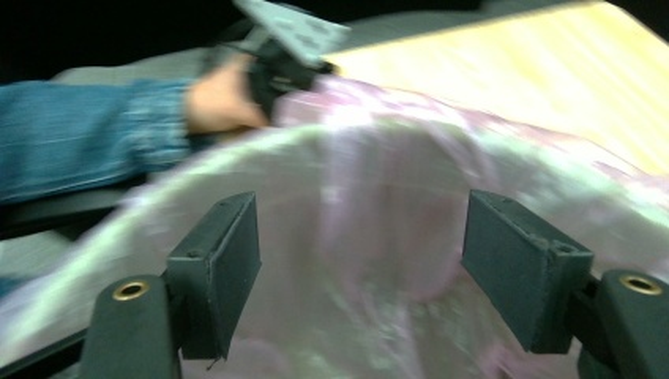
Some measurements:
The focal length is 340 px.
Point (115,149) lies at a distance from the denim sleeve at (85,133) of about 2.8 centimeters.
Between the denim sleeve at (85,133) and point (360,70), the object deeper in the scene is point (360,70).
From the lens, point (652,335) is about 5.2 centimeters away.
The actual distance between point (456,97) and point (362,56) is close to 14.6 centimeters.
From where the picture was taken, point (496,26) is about 49.6 centimeters away.
